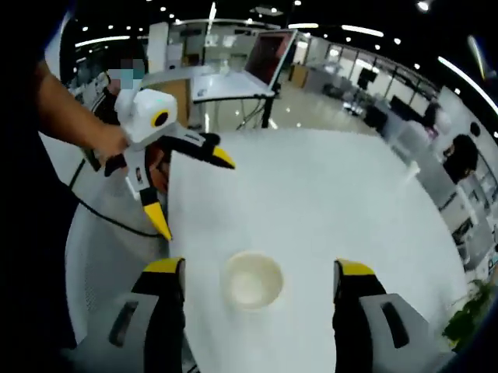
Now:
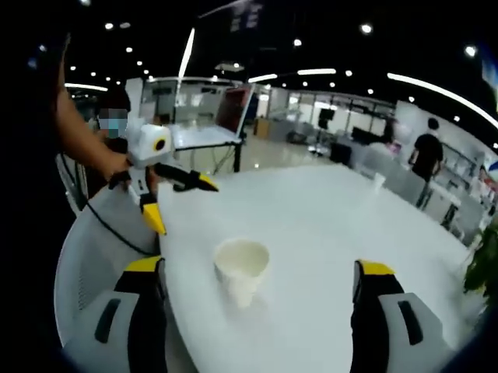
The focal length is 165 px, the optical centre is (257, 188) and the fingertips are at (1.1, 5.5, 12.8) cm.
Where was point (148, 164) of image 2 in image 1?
[147, 143]
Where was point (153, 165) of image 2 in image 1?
[156, 141]
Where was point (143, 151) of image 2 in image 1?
[138, 130]
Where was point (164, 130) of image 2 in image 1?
[168, 101]
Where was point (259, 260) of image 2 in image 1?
[271, 280]
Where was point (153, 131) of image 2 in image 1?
[153, 103]
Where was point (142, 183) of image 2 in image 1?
[141, 171]
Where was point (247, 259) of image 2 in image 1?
[257, 278]
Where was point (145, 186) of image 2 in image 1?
[144, 176]
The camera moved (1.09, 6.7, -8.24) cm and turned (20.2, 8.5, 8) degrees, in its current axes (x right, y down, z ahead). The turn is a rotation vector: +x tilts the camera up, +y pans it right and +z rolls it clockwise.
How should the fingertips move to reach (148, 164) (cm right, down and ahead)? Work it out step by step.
In image 1: (147, 143)
Lens distortion: noticeable, but triangulation still works here
Corrected for the turn = (147, 143) rotated by (-20.2, -8.5, -8) degrees = (108, 220)
Disparity in y = 220 - 164 = 56 px
Pixels from centre = 220 - 188 = 32 px
Depth = (focal length × move down - pixels from centre × move ahead) / disparity = (165 × 6.7 - 32 × (-8.24)) / 56 = (1105.5 - (-263.68)) / 56 = 1369.18 / 56 = 24.4 cm
Right of the camera ≈ -19.4 cm
Down from the camera ≈ -4.3 cm
From the fingertips = (right, down, depth) - fingertips = (-19.4, -4.3, 24.4) - (1.1, 5.5, 12.8) = (-20.5, -9.8, 11.6) cm
Would closing now pinch that exact spot? no
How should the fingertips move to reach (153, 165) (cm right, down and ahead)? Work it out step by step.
In image 1: (156, 141)
Lens distortion: noticeable, but triangulation still works here
Corrected for the turn = (156, 141) rotated by (-20.2, -8.5, -8) degrees = (120, 216)
Disparity in y = 216 - 165 = 51 px
Pixels from centre = 216 - 188 = 28 px
Depth = (focal length × move down - pixels from centre × move ahead) / disparity = (165 × 6.7 - 28 × (-8.24)) / 51 = (1105.5 - (-230.72)) / 51 = 1336.22 / 51 = 26.2 cm
Right of the camera ≈ -19.3 cm
Down from the camera ≈ -4.2 cm
From the fingertips = (right, down, depth) - fingertips = (-19.3, -4.2, 26.2) - (1.1, 5.5, 12.8) = (-20.4, -9.7, 13.4) cm
Would closing now pinch that exact spot? no
